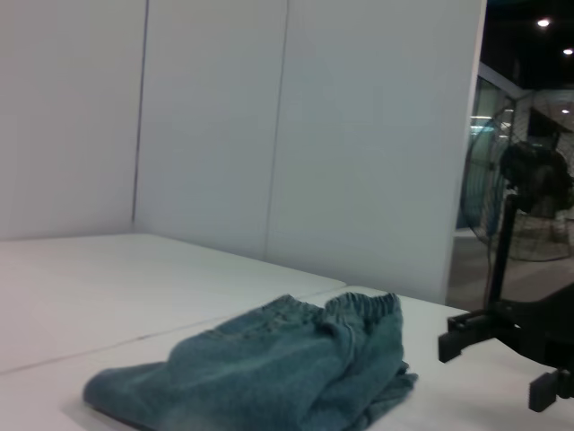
### Find which of the shorts located at column 270, row 372 and point column 421, row 394 lies farther from the camera.
point column 421, row 394

### depth of point column 271, row 79
~113.2cm

### Which one's further back, point column 379, row 213 or point column 109, row 56?
point column 109, row 56

